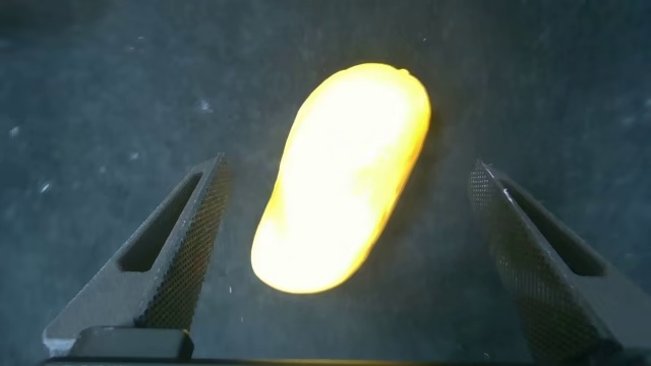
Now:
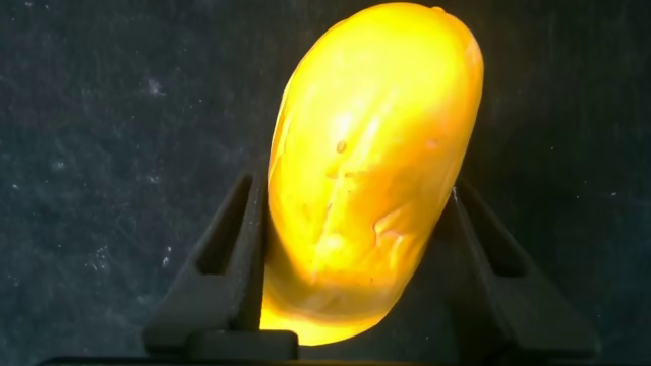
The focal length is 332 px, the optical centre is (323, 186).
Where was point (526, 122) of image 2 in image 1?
[469, 143]
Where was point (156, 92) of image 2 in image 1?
[205, 109]
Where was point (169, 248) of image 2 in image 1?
hidden
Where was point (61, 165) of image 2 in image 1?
[136, 156]
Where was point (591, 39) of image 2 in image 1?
[513, 86]
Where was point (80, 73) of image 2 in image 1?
[157, 94]
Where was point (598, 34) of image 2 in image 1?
[518, 83]
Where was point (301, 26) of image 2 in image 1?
[308, 70]
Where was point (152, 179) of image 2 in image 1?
hidden
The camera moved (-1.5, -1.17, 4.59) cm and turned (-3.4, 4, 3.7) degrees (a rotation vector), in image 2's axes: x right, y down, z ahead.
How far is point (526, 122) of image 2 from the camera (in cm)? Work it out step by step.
Match in image 1: (469, 143)
Lens distortion: small
Corrected for the turn = (469, 143) rotated by (3.4, -4, -3.7) degrees = (440, 116)
Shift in x = 440 - 526 = -86 px
Pixels from centre = 440 - 323 = 117 px
Depth = (focal length × move right - pixels from centre × move ahead) / shift = (332 × (-1.5) - 117 × 4.59) / (-86) = (-498 - 537.03) / (-86) = -1035.03 / (-86) = 12.0 cm
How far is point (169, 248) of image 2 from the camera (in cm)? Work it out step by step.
Match in image 1: hidden, so can't triangulate
Depth ≈ 14.0 cm
